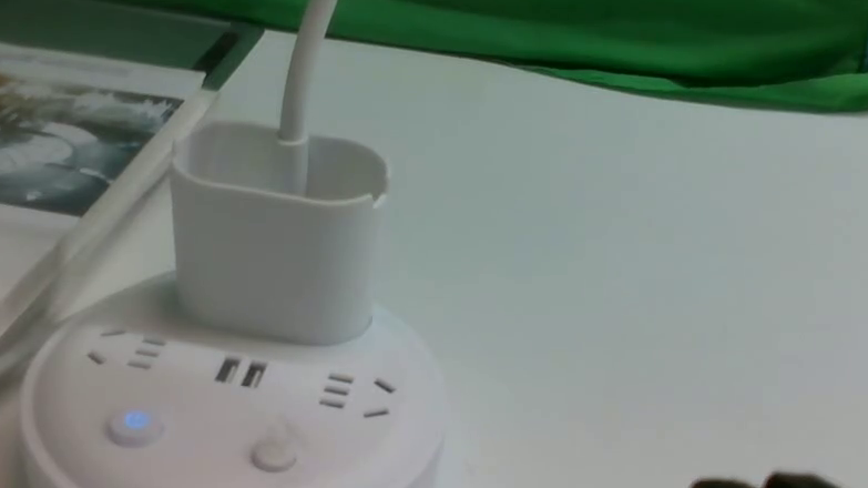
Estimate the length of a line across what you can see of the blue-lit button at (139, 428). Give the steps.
Real size ~ 1.6 cm
Opposite edges: (108, 428), (163, 428)
Apparent size = 163 - 108 = 55 px
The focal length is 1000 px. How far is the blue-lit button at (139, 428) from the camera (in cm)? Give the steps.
Depth = focal length * real size / apparent size = 1000 * 1.6 / 55 = 29.1 cm
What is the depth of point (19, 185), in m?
0.39
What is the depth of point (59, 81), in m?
0.47
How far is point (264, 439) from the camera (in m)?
0.30
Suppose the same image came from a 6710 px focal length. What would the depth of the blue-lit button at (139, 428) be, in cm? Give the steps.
Depth = focal length * real size / apparent size = 6710 * 1.6 / 55 = 195.2 cm
